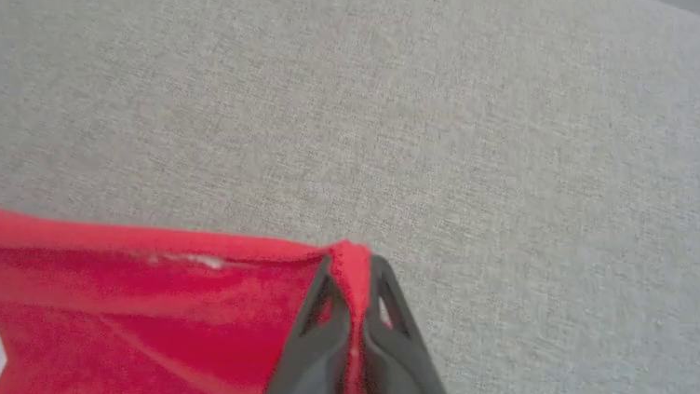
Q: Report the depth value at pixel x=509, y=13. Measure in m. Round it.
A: Around 0.28 m
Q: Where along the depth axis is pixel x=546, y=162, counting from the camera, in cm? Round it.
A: Around 23 cm
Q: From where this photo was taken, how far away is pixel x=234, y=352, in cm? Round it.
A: Around 16 cm
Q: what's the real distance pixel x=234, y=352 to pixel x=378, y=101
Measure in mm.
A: Around 138 mm
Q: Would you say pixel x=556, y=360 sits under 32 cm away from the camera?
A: Yes
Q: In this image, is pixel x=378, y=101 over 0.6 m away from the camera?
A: No
